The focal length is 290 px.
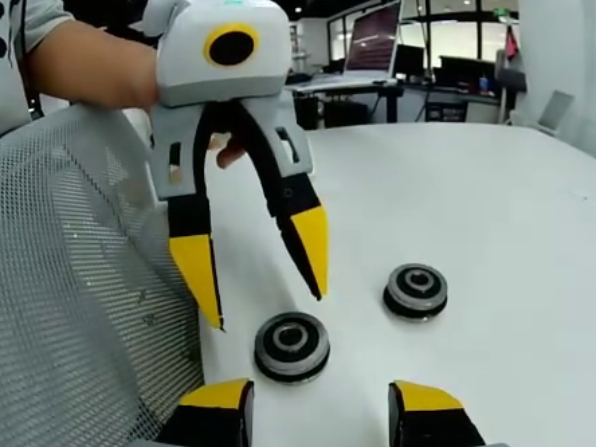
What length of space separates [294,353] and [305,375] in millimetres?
14

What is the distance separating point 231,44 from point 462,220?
0.271m

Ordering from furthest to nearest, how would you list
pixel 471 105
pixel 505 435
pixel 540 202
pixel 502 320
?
pixel 471 105 → pixel 540 202 → pixel 502 320 → pixel 505 435

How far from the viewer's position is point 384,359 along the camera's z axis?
14.9 cm

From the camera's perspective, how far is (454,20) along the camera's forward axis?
269.1 centimetres

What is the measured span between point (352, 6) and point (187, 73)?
18.466 feet

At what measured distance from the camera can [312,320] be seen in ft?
0.524

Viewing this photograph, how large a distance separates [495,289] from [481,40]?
152.47 inches

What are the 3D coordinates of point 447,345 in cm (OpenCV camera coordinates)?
(9.3, 7.6, 14.9)

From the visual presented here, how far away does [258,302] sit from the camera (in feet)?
0.652

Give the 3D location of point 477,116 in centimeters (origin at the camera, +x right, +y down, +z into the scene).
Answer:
(147.3, -93.5, 192.0)

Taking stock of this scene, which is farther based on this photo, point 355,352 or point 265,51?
point 355,352

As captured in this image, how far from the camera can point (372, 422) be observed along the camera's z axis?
4.57 inches

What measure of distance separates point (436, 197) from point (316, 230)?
0.749ft

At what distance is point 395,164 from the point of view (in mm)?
418

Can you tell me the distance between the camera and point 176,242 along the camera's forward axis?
0.135m

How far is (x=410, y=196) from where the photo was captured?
0.321 meters

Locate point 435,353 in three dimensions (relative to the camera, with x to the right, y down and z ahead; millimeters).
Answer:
(83, 79, 146)

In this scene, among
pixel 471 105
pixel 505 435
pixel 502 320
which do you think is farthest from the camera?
pixel 471 105

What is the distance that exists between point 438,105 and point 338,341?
7.277 feet

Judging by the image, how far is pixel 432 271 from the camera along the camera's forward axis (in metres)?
0.182

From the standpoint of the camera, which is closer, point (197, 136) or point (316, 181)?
point (197, 136)
